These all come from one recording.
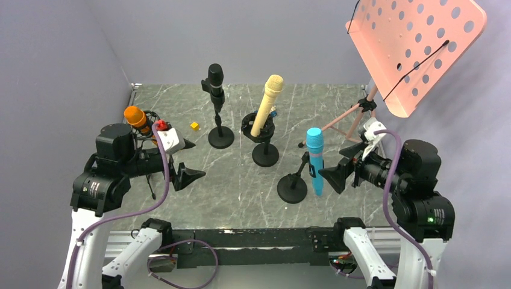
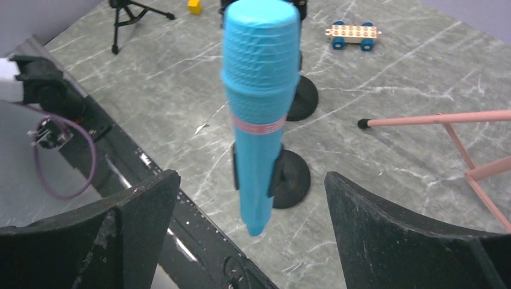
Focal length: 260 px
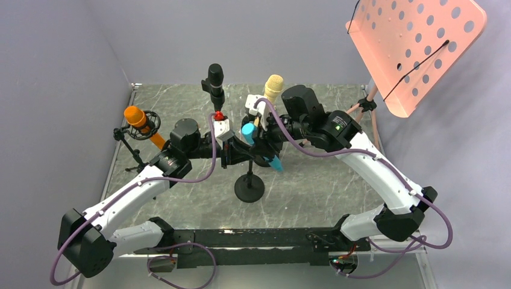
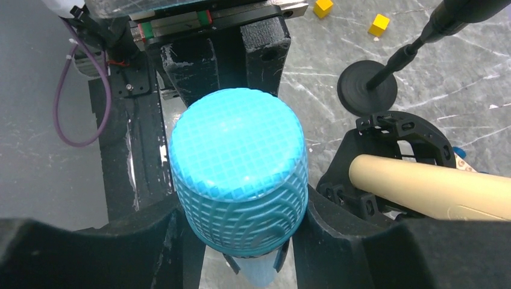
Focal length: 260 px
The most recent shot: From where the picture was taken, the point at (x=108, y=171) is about 18 in away.
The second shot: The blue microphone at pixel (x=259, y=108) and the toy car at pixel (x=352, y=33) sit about 21 in from each other.
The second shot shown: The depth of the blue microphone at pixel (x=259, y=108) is 6 in.
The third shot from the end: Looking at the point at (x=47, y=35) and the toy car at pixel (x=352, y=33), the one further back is the point at (x=47, y=35).
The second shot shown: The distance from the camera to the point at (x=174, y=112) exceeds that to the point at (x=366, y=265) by 19 in.
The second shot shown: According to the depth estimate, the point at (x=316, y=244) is 18 in from the camera.
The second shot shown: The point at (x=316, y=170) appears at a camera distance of 20 in.
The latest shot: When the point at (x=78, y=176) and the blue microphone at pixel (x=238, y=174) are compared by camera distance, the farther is the point at (x=78, y=176).
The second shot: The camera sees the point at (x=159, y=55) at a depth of 25 in.
